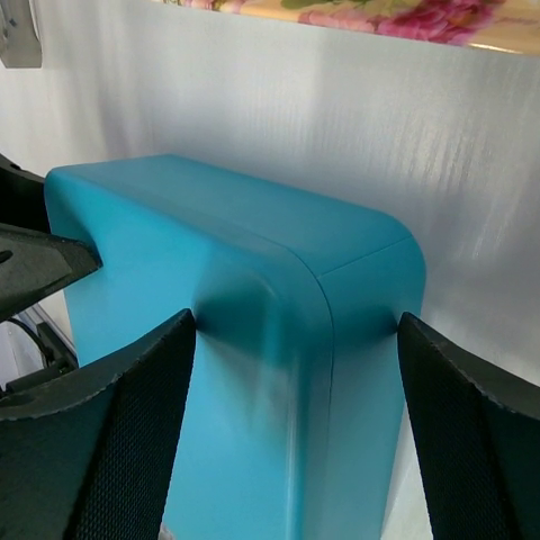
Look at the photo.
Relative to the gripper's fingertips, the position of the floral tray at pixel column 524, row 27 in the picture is higher.
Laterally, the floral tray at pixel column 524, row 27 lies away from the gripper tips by 6cm to the right.
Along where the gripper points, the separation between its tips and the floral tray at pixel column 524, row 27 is 3cm.
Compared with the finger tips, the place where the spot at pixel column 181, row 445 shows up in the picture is lower.
